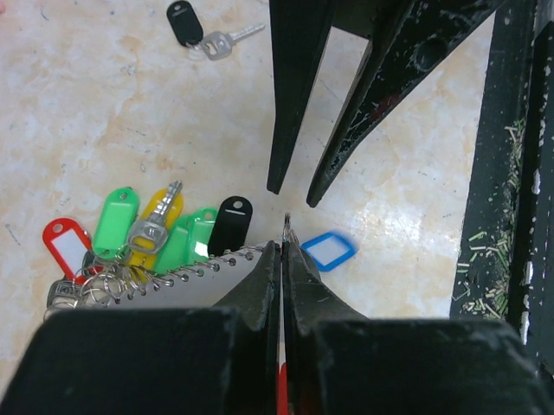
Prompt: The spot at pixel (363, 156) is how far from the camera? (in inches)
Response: That's 9.3 inches.

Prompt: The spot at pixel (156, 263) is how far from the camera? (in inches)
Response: That's 8.3 inches.

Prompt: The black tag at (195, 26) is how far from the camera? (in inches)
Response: That's 10.6 inches.

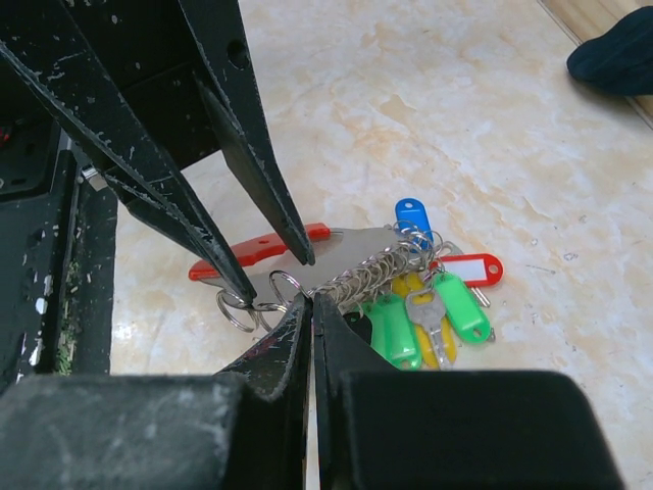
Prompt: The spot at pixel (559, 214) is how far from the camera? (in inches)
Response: That's 11.6 inches.

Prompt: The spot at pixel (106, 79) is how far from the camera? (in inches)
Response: That's 4.7 inches.

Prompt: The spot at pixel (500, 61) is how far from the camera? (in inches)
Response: That's 15.6 inches.

